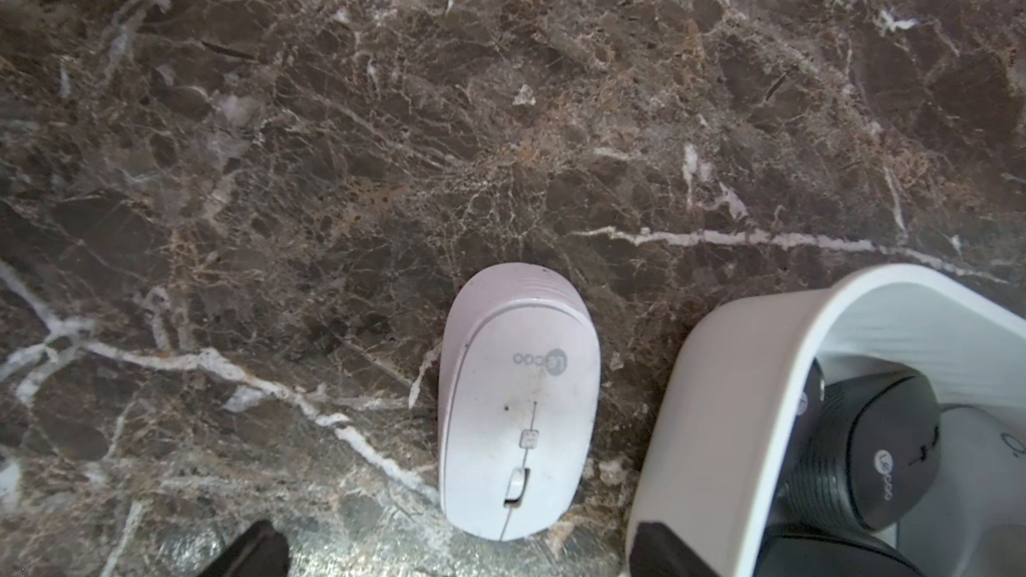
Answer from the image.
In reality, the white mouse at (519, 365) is 5.7 centimeters wide.
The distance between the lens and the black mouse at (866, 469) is 17.5 centimeters.
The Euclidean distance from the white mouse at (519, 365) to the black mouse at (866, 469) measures 15.9 centimeters.
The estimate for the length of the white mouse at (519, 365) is 9.7 centimeters.
